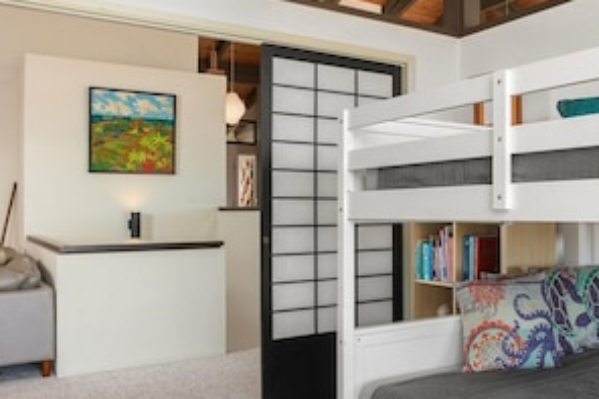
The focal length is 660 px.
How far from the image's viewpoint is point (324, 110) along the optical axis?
369cm

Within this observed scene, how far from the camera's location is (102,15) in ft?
10.4

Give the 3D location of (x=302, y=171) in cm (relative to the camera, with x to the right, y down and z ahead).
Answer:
(3, -15, 364)

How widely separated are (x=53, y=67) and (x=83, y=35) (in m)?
0.67

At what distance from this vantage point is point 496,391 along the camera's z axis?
198 cm

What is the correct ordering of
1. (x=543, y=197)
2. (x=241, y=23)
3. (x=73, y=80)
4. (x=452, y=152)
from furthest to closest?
1. (x=73, y=80)
2. (x=241, y=23)
3. (x=452, y=152)
4. (x=543, y=197)

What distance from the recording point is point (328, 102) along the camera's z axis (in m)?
3.70

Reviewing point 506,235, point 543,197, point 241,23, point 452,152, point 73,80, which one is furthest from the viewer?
point 73,80

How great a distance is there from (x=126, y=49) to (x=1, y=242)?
2385 mm

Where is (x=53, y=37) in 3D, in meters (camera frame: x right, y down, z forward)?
(-2.34, -1.57, 6.91)

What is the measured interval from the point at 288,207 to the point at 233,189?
7246mm

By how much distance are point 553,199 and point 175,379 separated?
3355mm

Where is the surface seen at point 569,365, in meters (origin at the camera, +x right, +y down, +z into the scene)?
(0.99, 0.61, 2.26)

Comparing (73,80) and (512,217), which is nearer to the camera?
(512,217)

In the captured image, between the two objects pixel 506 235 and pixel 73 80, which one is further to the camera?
pixel 73 80

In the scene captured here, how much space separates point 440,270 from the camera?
3330 mm

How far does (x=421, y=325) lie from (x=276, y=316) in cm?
122

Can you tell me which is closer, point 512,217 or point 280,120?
point 512,217

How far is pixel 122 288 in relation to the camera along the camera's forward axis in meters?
4.76

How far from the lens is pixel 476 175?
1.79 meters

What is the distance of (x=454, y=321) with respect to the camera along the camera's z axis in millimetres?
2475

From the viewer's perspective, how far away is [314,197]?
3673 millimetres

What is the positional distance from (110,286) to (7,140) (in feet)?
10.6
